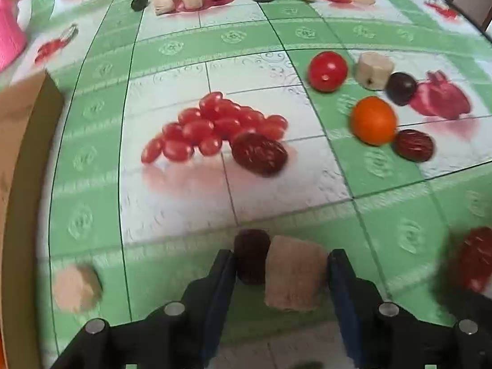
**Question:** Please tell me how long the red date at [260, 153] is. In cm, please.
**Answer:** I'd say 3.3 cm.

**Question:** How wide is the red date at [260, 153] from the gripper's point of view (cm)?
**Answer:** Just about 2.2 cm.

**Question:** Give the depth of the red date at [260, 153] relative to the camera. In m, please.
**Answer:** The red date at [260, 153] sits about 0.147 m away.

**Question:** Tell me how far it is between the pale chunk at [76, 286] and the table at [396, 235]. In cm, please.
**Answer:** Close to 17.7 cm.

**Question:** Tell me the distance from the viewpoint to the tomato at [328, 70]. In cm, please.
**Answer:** 17.3 cm or so.

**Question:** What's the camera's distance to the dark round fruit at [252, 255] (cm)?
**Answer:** 11.5 cm, roughly.

